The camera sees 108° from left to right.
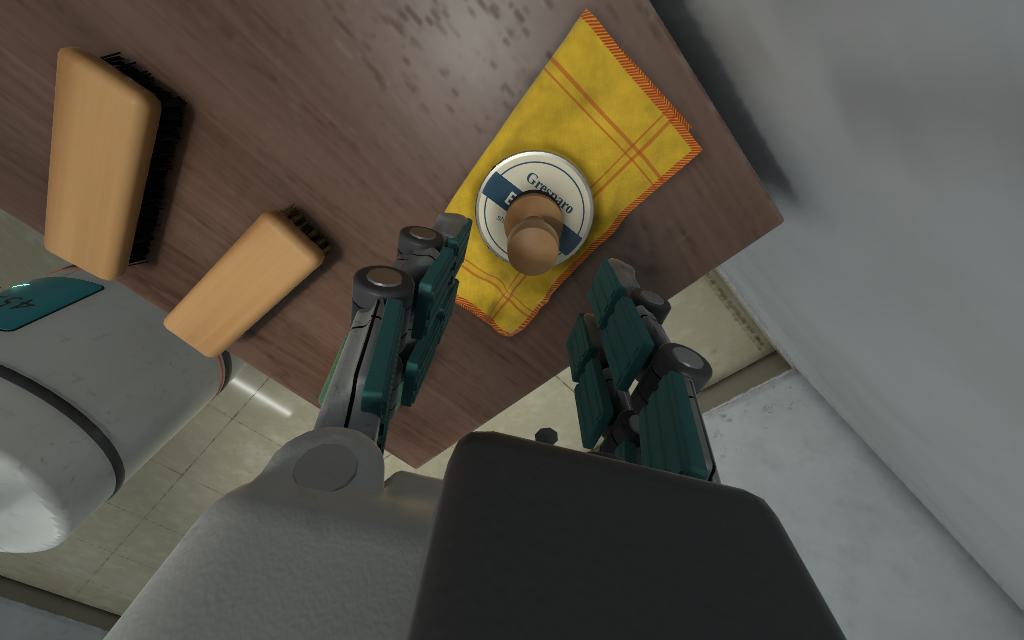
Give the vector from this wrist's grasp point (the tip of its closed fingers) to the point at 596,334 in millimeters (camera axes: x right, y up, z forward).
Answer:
(31, -11, 6)

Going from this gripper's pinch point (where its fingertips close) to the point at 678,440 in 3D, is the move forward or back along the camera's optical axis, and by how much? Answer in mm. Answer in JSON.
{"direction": "back", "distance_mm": 72}

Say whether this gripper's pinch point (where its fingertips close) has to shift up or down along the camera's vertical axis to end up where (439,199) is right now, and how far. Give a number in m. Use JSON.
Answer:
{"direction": "up", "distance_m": 0.081}

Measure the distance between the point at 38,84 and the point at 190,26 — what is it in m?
0.119

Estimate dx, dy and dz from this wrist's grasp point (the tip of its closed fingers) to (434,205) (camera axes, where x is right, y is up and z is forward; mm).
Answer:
(-59, 77, 117)

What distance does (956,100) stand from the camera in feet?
0.354

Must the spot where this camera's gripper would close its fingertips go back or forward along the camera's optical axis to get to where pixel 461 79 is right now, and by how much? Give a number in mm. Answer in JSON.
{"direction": "forward", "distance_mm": 76}

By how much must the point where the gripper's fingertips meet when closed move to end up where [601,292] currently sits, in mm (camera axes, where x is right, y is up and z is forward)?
(31, 6, -3)

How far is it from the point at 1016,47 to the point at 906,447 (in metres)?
0.676

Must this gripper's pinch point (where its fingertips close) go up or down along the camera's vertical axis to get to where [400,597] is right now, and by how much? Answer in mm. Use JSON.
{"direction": "down", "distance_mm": 33}

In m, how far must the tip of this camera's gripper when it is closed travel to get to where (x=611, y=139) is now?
0.151

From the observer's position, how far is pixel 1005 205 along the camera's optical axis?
118mm

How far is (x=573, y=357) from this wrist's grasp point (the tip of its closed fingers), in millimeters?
34

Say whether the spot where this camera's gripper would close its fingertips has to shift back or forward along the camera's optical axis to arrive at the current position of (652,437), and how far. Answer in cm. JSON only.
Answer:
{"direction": "back", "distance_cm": 6.0}

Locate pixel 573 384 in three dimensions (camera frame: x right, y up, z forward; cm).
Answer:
(23.3, -24.4, 141.5)

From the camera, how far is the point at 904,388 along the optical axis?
345 mm

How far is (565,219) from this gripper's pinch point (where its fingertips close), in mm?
115

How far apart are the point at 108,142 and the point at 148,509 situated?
9.122 feet

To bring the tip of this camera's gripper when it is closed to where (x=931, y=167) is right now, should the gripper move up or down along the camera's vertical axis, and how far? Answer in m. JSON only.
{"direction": "up", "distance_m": 0.050}

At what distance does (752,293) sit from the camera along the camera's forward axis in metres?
0.844
